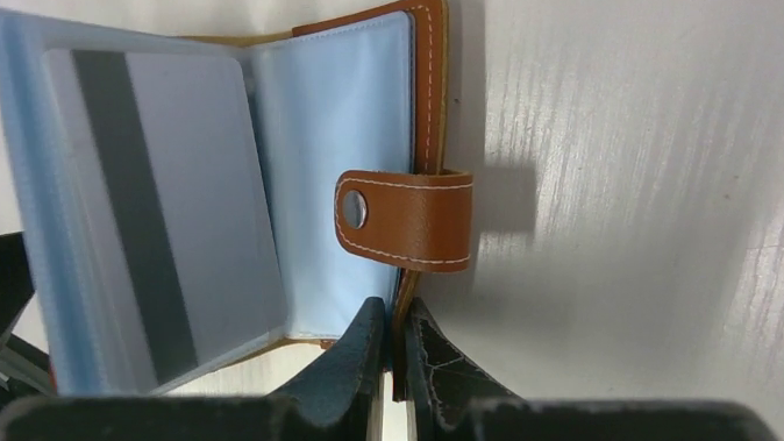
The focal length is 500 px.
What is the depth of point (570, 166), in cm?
11.8
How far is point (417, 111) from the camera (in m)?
0.124
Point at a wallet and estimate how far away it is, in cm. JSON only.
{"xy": [242, 200], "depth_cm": 14.9}
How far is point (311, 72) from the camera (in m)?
0.141
